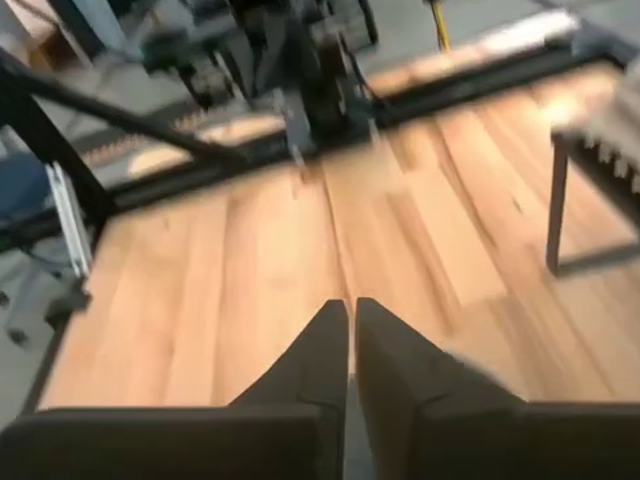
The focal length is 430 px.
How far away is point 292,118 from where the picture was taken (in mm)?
634

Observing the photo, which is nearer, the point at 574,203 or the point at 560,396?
the point at 560,396

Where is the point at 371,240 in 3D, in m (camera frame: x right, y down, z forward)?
(0.054, 0.001, 0.460)

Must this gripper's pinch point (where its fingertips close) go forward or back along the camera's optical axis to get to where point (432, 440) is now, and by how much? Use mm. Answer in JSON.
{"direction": "back", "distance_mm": 52}

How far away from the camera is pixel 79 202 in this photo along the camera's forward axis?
2.001 ft

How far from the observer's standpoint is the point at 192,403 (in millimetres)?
382

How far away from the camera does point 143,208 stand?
642 millimetres

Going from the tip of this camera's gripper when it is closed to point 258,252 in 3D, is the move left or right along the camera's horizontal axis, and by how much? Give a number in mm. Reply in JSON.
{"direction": "left", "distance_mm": 80}

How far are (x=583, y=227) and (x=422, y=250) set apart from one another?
0.473ft

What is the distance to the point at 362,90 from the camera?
1.953 feet

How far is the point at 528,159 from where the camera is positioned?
47.8 cm

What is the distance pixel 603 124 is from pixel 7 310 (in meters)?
2.440

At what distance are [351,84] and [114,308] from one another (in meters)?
0.408

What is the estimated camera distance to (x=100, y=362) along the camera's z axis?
0.448 meters

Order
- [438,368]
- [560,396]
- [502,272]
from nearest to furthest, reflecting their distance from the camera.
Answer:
[438,368], [560,396], [502,272]

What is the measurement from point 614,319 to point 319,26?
1.163 ft

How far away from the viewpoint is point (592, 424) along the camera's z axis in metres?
0.035

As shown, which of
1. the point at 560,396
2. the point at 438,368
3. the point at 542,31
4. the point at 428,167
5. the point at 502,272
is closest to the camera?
the point at 438,368

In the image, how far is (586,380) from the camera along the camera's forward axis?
0.306 m

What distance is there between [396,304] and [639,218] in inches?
8.20

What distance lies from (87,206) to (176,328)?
289 mm

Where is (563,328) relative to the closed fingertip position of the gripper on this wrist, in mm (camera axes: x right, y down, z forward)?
(180, 49, 227)

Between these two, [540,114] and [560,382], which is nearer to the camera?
[560,382]

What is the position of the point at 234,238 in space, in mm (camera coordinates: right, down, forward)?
(-106, -2, 530)

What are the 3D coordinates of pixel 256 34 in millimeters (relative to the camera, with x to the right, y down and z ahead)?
(-56, -183, 384)

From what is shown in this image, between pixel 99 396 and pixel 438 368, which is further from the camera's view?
pixel 99 396

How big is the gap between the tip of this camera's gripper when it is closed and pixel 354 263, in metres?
0.337
